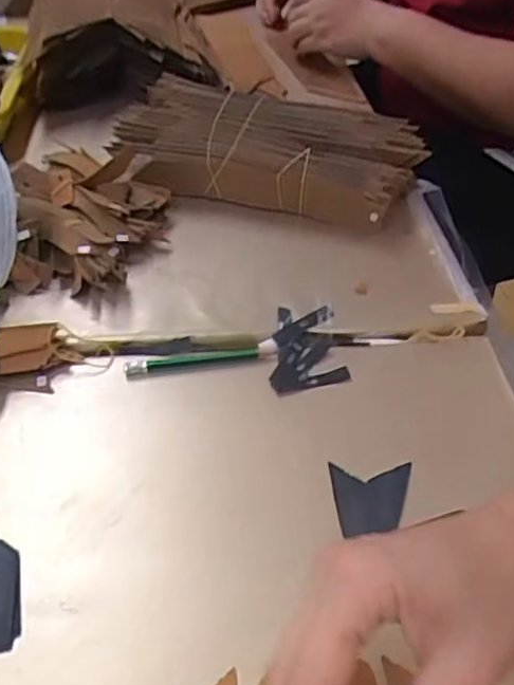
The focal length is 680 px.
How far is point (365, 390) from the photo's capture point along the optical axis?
1.468ft

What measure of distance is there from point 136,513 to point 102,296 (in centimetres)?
18.4

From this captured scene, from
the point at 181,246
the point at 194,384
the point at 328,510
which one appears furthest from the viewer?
the point at 181,246

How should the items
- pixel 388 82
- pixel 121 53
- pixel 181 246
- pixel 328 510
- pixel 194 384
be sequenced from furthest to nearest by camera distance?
pixel 388 82 > pixel 121 53 > pixel 181 246 > pixel 194 384 > pixel 328 510

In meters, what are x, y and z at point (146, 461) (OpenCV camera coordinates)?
(-0.065, 0.070, 0.403)

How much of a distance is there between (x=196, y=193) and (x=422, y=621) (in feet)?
1.506

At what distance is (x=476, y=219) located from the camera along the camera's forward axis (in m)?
0.809

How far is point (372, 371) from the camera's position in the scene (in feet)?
1.519

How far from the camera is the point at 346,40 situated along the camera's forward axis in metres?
0.790

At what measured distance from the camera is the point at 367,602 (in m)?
0.214

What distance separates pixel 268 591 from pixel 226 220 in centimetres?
34.7

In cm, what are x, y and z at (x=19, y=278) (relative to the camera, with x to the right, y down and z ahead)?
(-17.0, -4.6, 50.2)

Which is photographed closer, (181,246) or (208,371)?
(208,371)

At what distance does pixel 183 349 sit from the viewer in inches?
18.62

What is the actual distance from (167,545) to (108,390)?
123mm

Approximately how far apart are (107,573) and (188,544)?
0.043 m

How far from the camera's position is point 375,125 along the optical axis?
60.7 cm

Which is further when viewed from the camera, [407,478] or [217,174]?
[217,174]

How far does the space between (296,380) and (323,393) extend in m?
0.020

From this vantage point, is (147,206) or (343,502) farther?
(147,206)

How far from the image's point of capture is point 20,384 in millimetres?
440

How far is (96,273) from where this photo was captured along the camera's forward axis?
1.638ft

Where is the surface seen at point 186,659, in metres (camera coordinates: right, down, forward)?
(-0.033, 0.148, 0.315)
